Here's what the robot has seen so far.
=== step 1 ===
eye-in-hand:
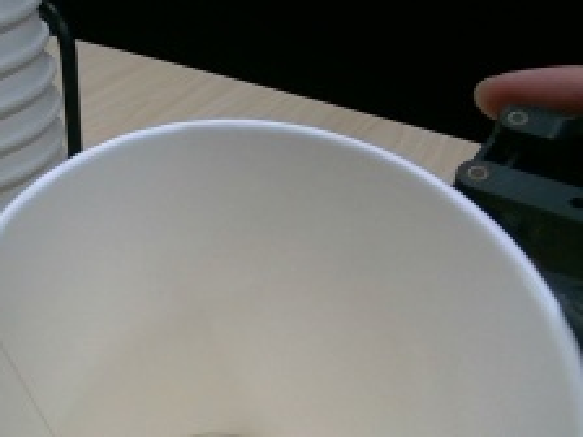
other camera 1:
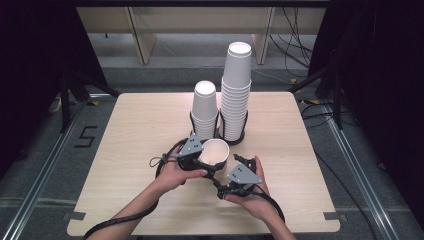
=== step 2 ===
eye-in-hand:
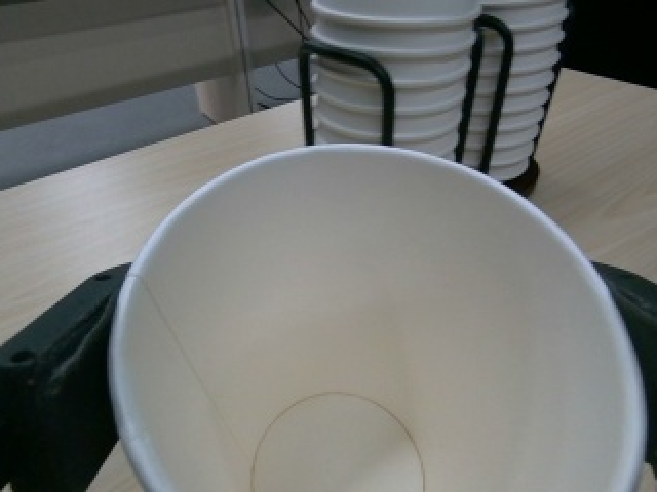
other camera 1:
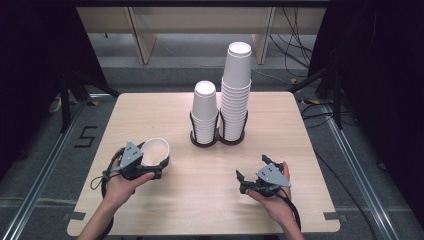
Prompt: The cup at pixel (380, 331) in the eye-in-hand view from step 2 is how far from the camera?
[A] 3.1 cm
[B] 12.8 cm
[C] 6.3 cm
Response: B

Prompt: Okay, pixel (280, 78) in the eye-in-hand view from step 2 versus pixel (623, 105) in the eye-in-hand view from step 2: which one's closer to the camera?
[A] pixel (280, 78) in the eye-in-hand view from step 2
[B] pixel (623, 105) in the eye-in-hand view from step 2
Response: B

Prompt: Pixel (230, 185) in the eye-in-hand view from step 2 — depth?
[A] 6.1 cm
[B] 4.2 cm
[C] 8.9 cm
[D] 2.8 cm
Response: C

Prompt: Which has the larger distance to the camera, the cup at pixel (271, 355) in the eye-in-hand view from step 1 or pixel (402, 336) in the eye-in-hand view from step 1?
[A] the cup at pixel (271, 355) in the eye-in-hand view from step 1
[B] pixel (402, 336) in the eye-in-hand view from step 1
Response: A

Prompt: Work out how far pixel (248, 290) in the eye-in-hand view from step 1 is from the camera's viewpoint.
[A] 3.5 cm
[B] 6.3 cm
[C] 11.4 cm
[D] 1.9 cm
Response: C

